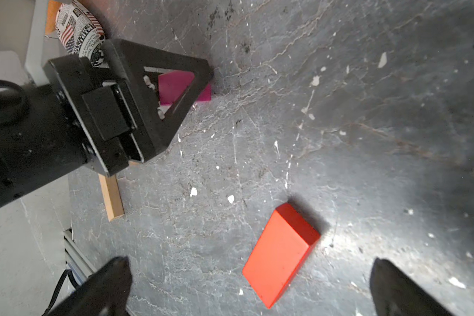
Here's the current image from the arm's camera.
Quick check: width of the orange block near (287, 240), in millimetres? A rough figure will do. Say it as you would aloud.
Thirty-one millimetres

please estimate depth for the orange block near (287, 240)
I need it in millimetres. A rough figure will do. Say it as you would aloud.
One hundred fifty-three millimetres

